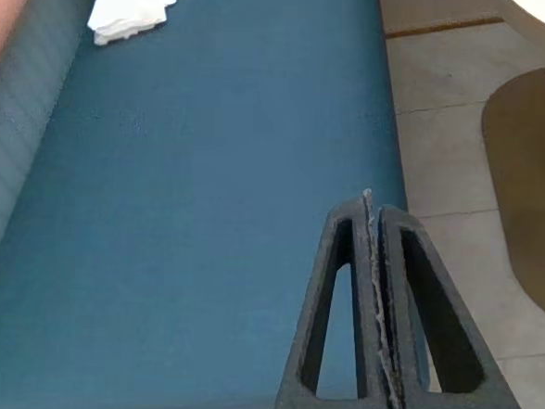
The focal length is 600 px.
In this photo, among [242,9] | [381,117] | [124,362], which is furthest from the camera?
[242,9]

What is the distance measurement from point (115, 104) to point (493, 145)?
779 millimetres

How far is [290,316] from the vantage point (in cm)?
59.4

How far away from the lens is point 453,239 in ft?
3.842

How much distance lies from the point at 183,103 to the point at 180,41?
0.157 meters

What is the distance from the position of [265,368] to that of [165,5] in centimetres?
70.1

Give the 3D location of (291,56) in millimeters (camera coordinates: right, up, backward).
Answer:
(28, 208, -866)

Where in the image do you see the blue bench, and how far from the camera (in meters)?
(165, 179), 0.763 meters

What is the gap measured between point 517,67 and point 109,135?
100.3cm

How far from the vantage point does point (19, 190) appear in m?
0.818

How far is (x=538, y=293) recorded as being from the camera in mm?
1013

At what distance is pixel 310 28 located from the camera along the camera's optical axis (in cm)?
90.5

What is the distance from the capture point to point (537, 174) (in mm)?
1176

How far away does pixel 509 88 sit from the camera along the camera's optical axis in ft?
4.461

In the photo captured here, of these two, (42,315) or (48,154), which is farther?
(48,154)

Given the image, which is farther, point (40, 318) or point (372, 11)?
point (372, 11)

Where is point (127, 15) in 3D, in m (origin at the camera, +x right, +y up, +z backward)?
(-0.231, 0.303, -1.008)

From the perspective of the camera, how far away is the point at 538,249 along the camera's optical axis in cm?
106.5
